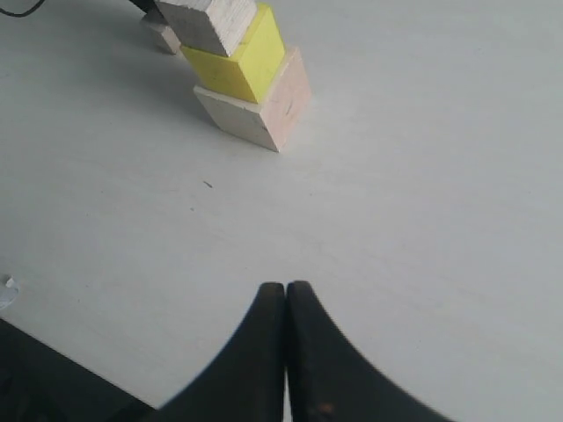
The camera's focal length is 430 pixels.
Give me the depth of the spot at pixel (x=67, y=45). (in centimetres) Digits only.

61.1

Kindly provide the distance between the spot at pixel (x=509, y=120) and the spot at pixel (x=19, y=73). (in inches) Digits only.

24.5

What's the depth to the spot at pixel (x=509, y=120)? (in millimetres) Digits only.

420

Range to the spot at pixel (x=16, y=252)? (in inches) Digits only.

19.7

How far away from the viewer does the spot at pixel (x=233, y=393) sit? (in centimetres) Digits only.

6.8

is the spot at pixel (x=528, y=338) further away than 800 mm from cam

no

